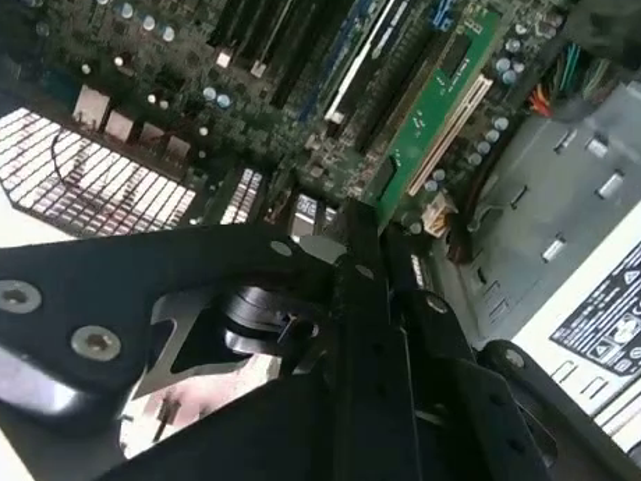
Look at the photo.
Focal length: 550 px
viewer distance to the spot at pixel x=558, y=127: 12 inches.
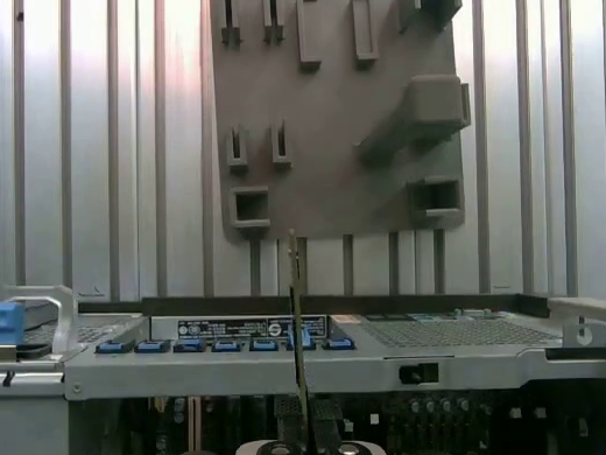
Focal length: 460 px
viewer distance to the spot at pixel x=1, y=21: 15 inches.
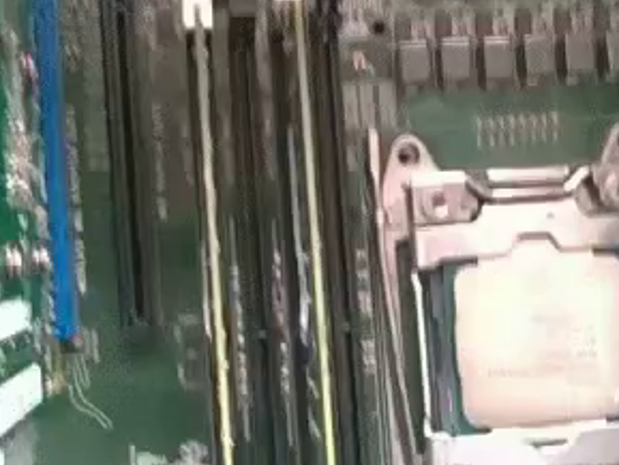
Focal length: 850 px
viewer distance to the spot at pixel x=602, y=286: 8 inches.
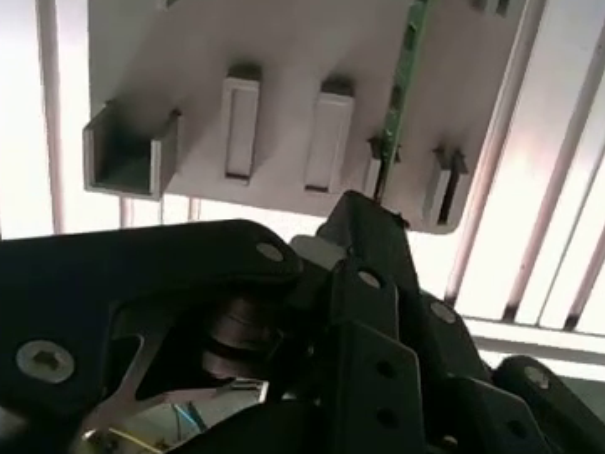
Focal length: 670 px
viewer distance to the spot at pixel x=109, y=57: 13 inches.
